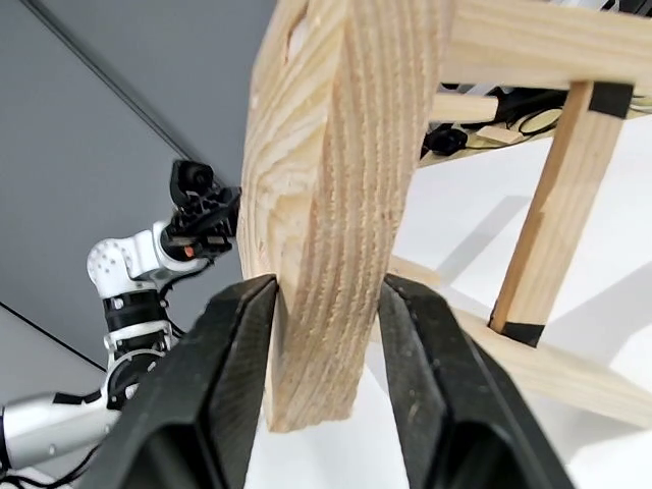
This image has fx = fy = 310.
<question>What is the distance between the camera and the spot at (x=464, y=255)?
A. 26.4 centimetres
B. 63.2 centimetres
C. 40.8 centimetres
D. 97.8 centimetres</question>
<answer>C</answer>
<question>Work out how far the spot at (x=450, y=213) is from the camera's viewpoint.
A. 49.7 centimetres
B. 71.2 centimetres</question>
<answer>A</answer>
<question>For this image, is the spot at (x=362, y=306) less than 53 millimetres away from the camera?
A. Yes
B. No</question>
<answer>B</answer>
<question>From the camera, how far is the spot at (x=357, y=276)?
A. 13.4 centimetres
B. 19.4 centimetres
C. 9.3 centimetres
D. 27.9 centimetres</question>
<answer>C</answer>
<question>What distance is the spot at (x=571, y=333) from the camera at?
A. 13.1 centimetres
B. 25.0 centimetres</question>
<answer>B</answer>
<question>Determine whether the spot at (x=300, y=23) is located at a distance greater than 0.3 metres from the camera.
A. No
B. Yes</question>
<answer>A</answer>
